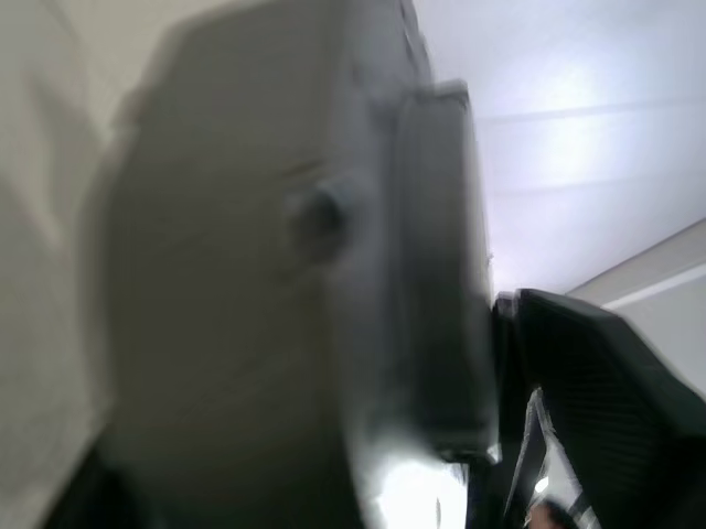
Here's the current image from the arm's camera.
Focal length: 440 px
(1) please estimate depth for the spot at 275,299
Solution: 0.066 m
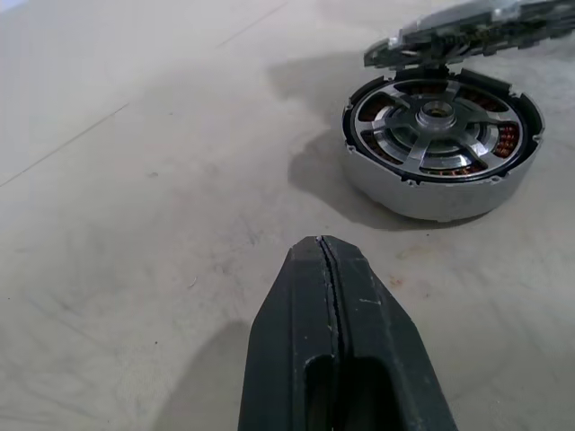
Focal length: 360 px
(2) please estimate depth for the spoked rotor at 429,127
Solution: 0.168 m
